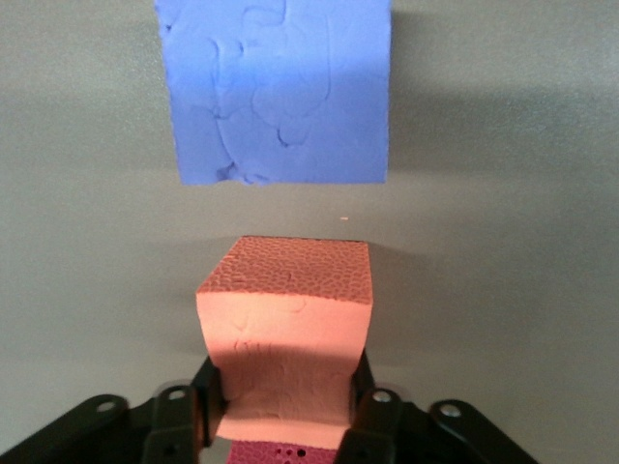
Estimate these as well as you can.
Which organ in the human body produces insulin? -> The pancreas.
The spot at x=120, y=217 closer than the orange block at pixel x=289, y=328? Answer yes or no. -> no
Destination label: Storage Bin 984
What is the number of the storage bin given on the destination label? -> The storage bin number is 984.
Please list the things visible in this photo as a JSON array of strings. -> ["blue block", "orange block", "dark pinkish-red block", "black gripper fingers", "grey surface"]
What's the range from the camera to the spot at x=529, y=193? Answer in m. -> 0.162 m
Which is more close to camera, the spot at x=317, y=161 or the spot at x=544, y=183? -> the spot at x=317, y=161
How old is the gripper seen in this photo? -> Its age cannot be determined.
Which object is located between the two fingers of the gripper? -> An orange block is located between the two fingers.
